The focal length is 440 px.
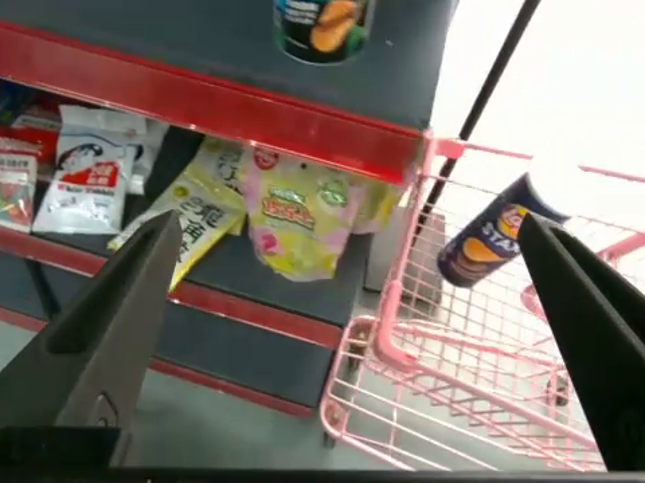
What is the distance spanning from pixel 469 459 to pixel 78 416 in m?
1.159

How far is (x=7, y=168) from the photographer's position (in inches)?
27.18

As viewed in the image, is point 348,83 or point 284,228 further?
point 284,228

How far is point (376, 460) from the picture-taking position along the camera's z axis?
1037mm

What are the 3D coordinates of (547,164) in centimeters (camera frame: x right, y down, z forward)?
(22.3, -7.7, 44.3)

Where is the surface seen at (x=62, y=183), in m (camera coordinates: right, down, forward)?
(-0.410, -0.092, 0.686)

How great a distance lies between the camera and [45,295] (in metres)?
1.027

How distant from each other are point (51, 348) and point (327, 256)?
0.551 meters

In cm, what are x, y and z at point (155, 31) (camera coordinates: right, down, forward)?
(-11.5, -14.5, 30.1)

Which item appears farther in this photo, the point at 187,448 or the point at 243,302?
the point at 187,448

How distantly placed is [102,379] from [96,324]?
0.011 m

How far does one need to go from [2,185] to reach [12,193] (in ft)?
0.074

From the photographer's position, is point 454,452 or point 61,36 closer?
point 61,36

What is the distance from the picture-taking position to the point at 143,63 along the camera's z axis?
294 millimetres

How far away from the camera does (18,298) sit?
1026 mm

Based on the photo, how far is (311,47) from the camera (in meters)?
0.287

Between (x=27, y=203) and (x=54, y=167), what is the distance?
7.3 cm

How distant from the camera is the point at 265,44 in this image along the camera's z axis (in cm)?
30.5

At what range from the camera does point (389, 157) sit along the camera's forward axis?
0.295 meters

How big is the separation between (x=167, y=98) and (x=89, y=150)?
0.485m

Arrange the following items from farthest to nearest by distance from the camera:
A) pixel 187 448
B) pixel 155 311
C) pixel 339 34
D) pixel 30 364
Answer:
pixel 187 448 > pixel 339 34 > pixel 155 311 > pixel 30 364

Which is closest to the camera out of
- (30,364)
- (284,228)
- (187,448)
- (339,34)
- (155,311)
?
(30,364)

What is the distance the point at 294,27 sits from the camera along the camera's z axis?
0.919 ft
